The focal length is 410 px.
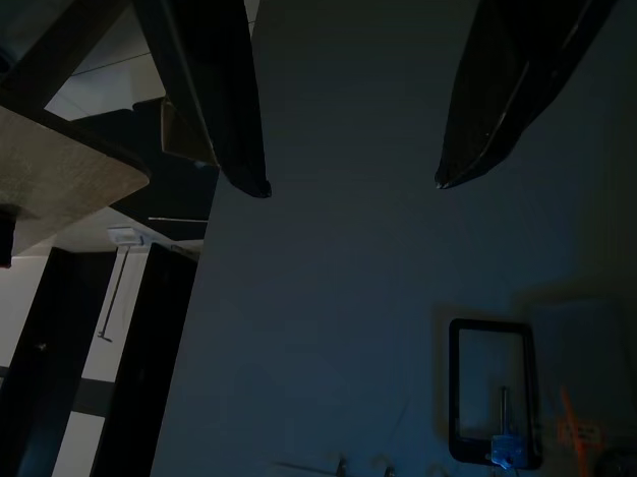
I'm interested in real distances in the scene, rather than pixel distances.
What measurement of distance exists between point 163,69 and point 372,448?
486mm

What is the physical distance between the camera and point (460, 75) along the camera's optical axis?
0.294 ft

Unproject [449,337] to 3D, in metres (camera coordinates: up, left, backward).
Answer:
(-0.111, -0.147, -0.468)

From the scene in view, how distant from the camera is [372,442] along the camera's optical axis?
1.540ft

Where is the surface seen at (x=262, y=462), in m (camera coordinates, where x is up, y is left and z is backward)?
(-0.264, 0.067, -0.491)

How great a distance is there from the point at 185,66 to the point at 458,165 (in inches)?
2.51

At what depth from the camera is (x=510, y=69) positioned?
7.3 centimetres

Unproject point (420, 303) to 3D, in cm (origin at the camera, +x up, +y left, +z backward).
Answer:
(-7.6, -11.9, -48.6)

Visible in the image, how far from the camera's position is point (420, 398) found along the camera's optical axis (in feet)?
1.52

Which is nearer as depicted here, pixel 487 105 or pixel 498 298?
pixel 487 105

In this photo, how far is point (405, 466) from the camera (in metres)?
0.45

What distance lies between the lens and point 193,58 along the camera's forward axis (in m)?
0.07

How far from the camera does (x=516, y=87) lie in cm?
7.3

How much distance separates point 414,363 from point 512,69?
1.453 feet

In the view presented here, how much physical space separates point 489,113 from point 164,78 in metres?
0.06

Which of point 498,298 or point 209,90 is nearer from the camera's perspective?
point 209,90

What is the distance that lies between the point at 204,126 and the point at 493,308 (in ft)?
1.49

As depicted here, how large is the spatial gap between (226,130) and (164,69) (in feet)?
0.05

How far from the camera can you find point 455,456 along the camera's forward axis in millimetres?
436

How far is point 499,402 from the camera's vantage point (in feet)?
1.42

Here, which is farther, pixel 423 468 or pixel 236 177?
pixel 423 468
